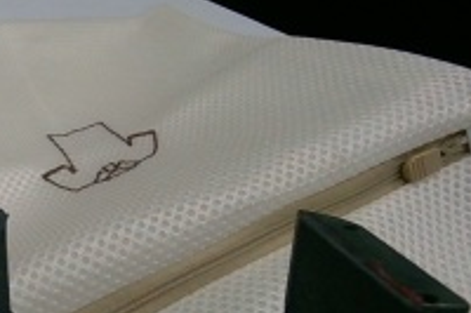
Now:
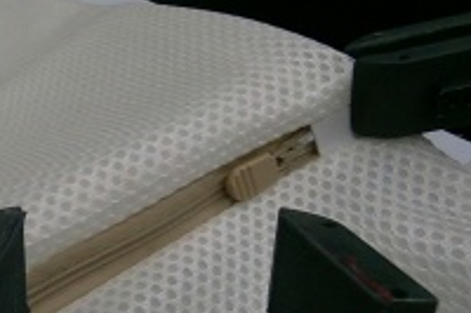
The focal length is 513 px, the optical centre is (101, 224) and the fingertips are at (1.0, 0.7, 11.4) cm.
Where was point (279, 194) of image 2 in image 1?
[441, 179]
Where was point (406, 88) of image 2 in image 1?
out of view
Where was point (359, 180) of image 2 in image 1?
out of view
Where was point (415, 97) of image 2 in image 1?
out of view
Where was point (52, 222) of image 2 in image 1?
[270, 189]
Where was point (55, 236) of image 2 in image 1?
[270, 200]
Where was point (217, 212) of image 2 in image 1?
[396, 188]
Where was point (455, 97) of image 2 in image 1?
out of view
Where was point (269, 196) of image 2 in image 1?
[434, 180]
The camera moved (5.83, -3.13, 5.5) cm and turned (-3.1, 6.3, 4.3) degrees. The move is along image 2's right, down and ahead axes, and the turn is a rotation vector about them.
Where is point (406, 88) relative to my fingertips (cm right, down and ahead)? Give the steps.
In image 1: out of view, so can't triangulate
Estimated depth ≈ 14.0 cm
Right of the camera = (x − centre x) × depth / focal length = (406 − 101) × 14.0 / 513 = 8.3 cm
Down from the camera = (y − centre y) × depth / focal length = (88 − 224) × 14.0 / 513 = -3.7 cm
From the fingertips = (right, down, depth) − fingertips = (8.3, -3.7, 14.0) − (1.0, 0.7, 11.4) = (7.3, -4.4, 2.6) cm
If I closed now, would that point be between the fingertips? no
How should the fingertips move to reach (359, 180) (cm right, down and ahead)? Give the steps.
In image 1: out of view, so can't triangulate
Estimated depth ≈ 14.8 cm
Right of the camera = (x − centre x) × depth / focal length = (359 − 101) × 14.8 / 513 = 7.4 cm
Down from the camera = (y − centre y) × depth / focal length = (180 − 224) × 14.8 / 513 = -1.3 cm
From the fingertips = (right, down, depth) − fingertips = (7.4, -1.3, 14.8) − (1.0, 0.7, 11.4) = (6.4, -2.0, 3.4) cm
If I closed now, would that point be between the fingertips? no
